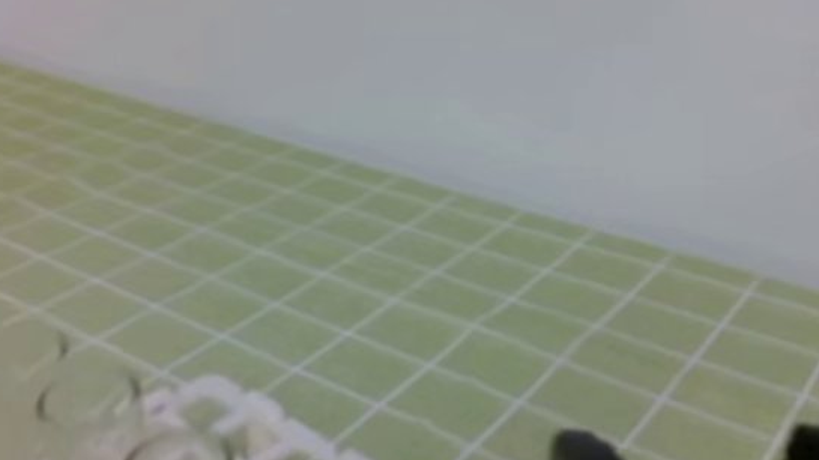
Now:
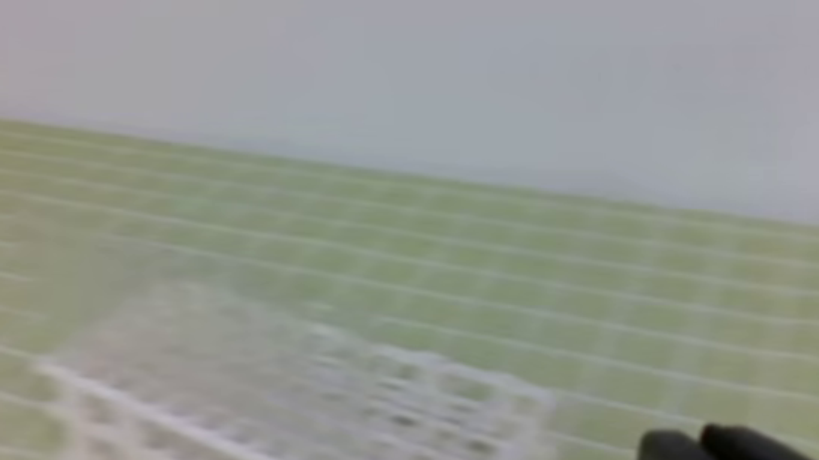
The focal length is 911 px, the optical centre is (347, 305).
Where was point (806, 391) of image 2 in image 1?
out of view
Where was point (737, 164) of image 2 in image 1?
out of view
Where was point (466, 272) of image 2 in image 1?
[750, 433]
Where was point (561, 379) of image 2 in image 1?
out of view
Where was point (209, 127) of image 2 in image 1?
[366, 139]
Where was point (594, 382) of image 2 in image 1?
out of view
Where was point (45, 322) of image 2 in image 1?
[56, 401]
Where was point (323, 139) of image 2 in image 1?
[522, 175]
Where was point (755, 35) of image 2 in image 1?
out of view
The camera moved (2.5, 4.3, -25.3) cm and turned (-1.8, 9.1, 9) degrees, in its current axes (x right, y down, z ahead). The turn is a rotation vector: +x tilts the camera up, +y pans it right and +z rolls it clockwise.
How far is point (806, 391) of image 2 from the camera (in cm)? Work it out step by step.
Same point in image 1: out of view, so can't triangulate
Depth ~ 52.6 cm
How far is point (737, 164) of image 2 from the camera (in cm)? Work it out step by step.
Same point in image 1: out of view, so can't triangulate
Depth ~ 69.3 cm
